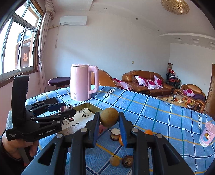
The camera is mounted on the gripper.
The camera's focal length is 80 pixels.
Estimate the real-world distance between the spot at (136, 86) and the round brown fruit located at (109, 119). 6.8 feet.
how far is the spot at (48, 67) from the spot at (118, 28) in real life 8.0 feet.
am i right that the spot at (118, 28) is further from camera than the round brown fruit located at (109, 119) Yep.
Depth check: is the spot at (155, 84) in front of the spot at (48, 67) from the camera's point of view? Nope.
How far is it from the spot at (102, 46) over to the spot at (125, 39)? 2.9 feet.
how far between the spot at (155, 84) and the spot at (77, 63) 8.1 feet.
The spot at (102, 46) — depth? 7.1 feet.
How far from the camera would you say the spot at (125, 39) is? 7.5 feet.
